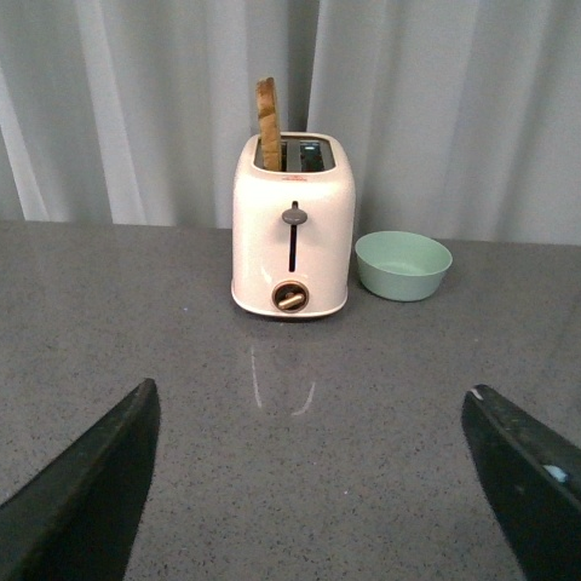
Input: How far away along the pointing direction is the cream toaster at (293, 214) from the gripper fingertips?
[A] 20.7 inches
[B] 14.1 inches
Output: [B]
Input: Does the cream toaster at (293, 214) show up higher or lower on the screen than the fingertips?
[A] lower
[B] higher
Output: [B]
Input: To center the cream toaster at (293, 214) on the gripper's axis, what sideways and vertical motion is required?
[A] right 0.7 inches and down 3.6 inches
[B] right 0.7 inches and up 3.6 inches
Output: [A]
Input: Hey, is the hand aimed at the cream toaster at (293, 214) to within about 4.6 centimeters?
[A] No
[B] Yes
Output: [A]
